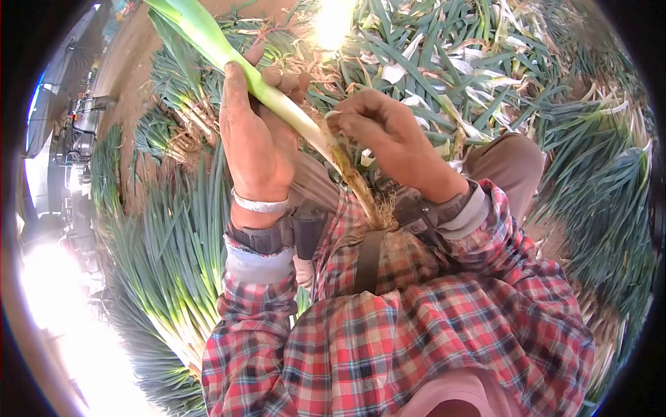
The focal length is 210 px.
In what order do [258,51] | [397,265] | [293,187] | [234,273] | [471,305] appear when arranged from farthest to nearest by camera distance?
[293,187] > [397,265] > [234,273] > [471,305] > [258,51]

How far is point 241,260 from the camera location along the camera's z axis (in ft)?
0.646

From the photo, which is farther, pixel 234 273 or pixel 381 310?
pixel 234 273

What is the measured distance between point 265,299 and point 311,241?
92mm

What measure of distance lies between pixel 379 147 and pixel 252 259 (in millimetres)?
165

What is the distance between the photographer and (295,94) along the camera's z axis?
8.03 inches

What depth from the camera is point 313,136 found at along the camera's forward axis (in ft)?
0.712

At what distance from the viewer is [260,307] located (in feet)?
0.750

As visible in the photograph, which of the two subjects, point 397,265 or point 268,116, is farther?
point 397,265

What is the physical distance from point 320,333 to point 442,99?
674 mm

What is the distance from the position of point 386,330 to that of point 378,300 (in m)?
0.033

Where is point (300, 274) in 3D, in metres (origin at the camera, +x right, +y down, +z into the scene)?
(-0.089, 0.149, 0.444)

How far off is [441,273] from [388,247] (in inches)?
3.90

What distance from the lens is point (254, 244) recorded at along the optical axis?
197 mm

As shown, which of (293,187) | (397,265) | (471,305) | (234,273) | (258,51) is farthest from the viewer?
(293,187)

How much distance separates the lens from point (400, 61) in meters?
0.565

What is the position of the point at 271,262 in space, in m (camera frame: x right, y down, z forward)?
(-0.073, 0.058, 0.208)

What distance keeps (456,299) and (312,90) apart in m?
0.754

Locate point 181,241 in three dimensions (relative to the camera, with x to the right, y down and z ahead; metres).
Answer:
(-0.633, 0.140, 0.661)

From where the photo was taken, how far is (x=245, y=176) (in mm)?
162

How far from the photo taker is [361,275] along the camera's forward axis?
0.298m

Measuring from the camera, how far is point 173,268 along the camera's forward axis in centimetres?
64.5
